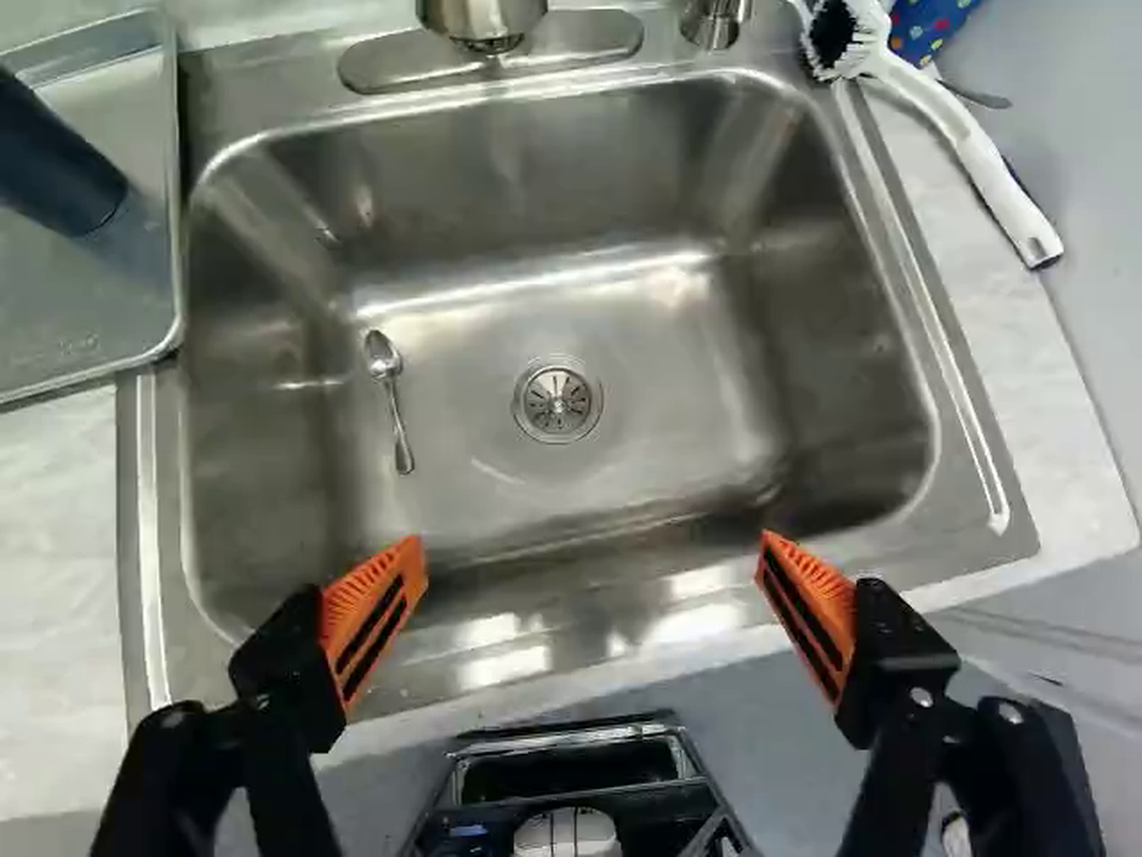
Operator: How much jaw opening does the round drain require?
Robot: 0.104 meters
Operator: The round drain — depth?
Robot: 0.534 meters
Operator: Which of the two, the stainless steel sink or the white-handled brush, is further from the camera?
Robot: the stainless steel sink
